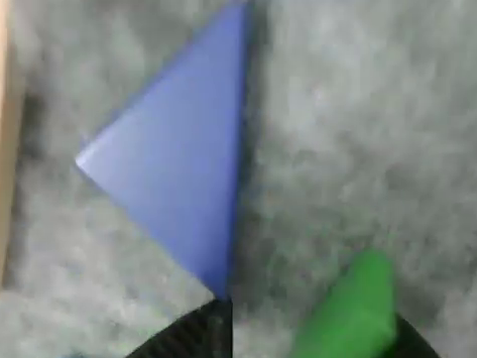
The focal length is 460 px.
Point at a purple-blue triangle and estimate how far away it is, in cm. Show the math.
Pixel: (163, 161)
Endpoints: (95, 138), (240, 150)
Span in the image = √((240 - 95)² + (150 - 138)²) = 145 px
Actual span ≈ 2.9 cm
Depth = focal length × actual span / span in the image = 460 × 2.9 / 145 = 9.2 cm
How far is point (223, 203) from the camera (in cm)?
9.6
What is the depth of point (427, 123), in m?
0.094
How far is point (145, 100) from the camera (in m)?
0.087
